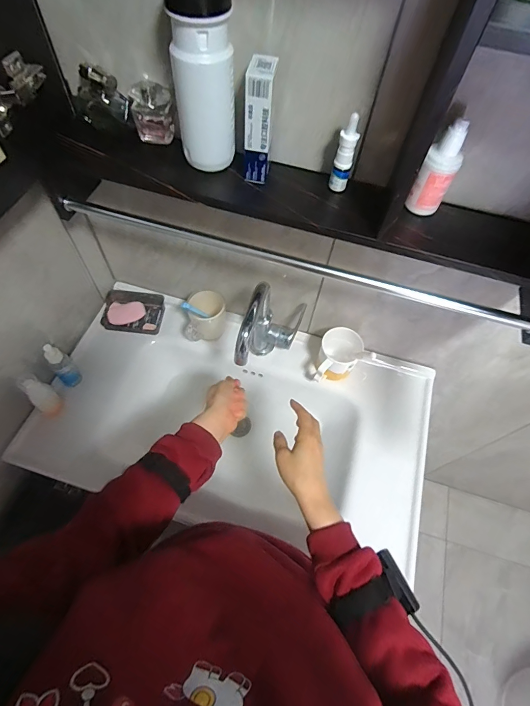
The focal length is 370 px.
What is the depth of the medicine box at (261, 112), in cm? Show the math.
Edges: (263, 54), (251, 182)
Physical size ≈ 16.1 cm
Size in the image = √((263 − 251)² + (182 − 54)²) = 129 px
Depth = focal length × physical size ÷ size in the image = 370 × 16.1 ÷ 129 = 46.2 cm
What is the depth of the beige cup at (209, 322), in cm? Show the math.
Edges: (205, 290), (205, 341)
Physical size ≈ 11.5 cm
Size in the image = 341 − 290 = 51 px
Depth = focal length × physical size ÷ size in the image = 370 × 11.5 ÷ 51 = 83.4 cm
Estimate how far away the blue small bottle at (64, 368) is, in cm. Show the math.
Edges: (46, 344), (75, 386)
Physical size ≈ 10.3 cm
Size in the image = √((75 − 46)² + (386 − 344)²) = 51 px
Depth = focal length × physical size ÷ size in the image = 370 × 10.3 ÷ 51 = 74.7 cm
